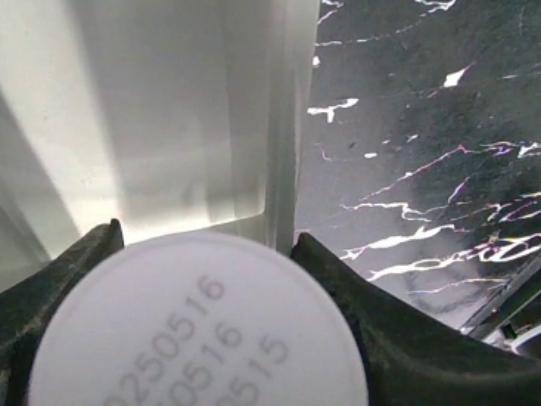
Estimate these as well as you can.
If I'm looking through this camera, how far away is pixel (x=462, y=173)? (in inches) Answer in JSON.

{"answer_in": 8.1}

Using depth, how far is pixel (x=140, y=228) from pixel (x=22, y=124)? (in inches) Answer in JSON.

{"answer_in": 2.4}

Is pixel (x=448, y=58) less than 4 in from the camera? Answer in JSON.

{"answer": false}

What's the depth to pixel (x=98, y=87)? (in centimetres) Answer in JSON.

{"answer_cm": 12.4}

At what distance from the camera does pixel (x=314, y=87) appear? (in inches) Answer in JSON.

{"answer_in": 5.6}

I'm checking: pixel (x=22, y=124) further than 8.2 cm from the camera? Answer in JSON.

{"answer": true}

